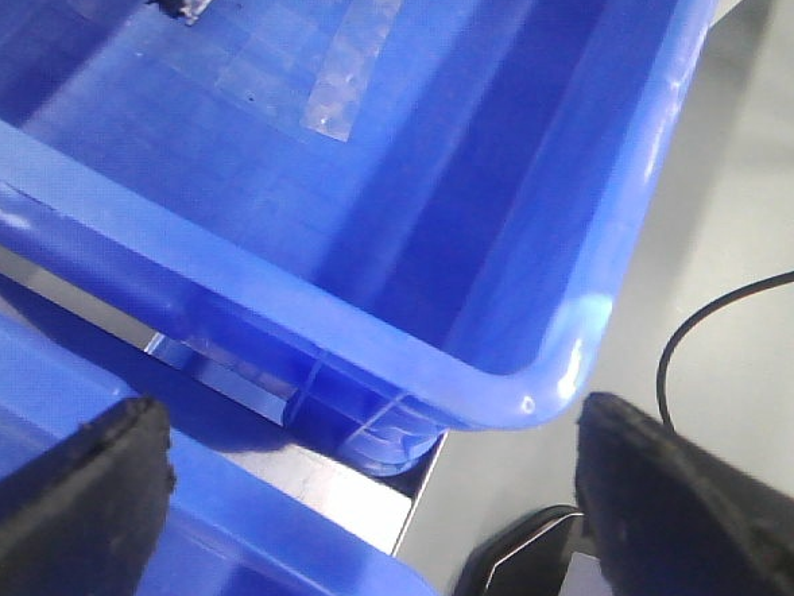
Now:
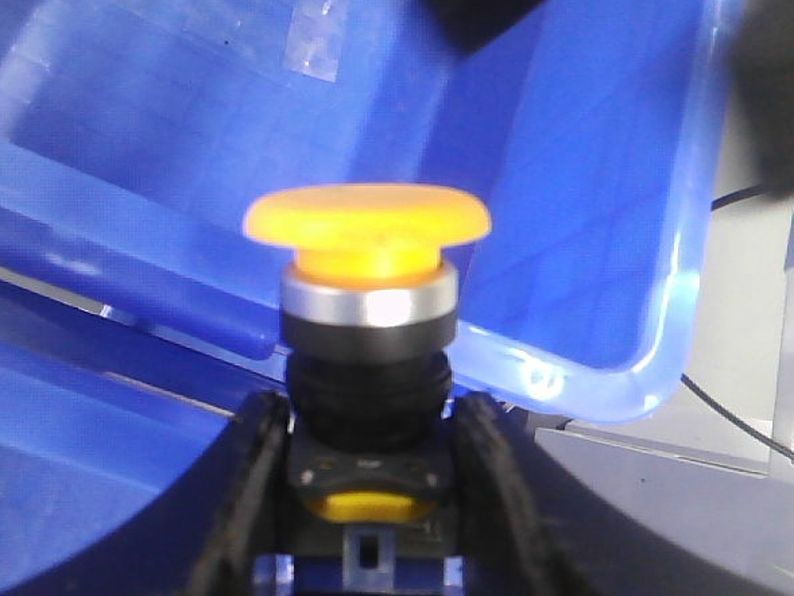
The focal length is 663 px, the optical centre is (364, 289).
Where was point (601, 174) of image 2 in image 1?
[556, 218]
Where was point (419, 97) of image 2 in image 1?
[425, 162]
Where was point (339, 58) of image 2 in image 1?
[353, 122]
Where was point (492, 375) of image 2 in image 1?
[386, 367]
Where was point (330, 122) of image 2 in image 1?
[336, 175]
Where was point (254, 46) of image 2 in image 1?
[276, 104]
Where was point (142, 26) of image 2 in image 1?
[179, 79]
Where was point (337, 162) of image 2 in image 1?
[336, 211]
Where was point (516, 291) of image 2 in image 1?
[476, 335]
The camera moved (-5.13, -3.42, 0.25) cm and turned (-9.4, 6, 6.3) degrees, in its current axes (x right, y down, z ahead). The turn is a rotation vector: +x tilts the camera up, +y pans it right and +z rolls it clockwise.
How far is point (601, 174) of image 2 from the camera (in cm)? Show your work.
In image 1: (556, 218)
Lens distortion: small
Without the rotation = (556, 218) rotated by (9.4, -6, -6.3) degrees = (473, 91)
Disparity in x = 473 - 601 = -128 px
Pixels from centre = 473 - 364 = 109 px
Depth = (focal length · move right - pixels from centre · move ahead) / disparity = (663 · (-5.13) - 109 · 0.25) / (-128) = (-3401.19 - 27.25) / (-128) = -3428.44 / (-128) = 26.8 cm
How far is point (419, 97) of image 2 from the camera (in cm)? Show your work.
In image 1: (425, 162)
Lens distortion: small
Without the rotation = (425, 162) rotated by (9.4, -6, -6.3) degrees = (336, 43)
Disparity in x = 336 - 419 = -83 px
Pixels from centre = 336 - 364 = -28 px
Depth = (focal length · move right - pixels from centre · move ahead) / disparity = (663 · (-5.13) - (-28) · 0.25) / (-83) = (-3401.19 - (-7)) / (-83) = -3394.19 / (-83) = 40.9 cm
